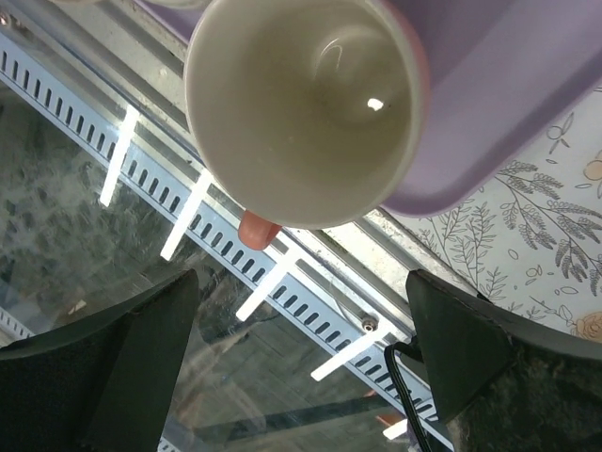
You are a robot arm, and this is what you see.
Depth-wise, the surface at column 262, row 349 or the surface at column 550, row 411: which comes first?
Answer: the surface at column 550, row 411
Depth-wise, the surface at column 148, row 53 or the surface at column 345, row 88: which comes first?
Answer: the surface at column 345, row 88
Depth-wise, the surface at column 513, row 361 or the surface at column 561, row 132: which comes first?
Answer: the surface at column 513, row 361
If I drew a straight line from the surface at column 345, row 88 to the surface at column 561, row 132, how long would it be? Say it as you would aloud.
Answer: eleven centimetres
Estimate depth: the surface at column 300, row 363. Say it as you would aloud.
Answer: thirty-three centimetres
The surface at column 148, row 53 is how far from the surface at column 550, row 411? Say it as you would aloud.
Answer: twenty-eight centimetres
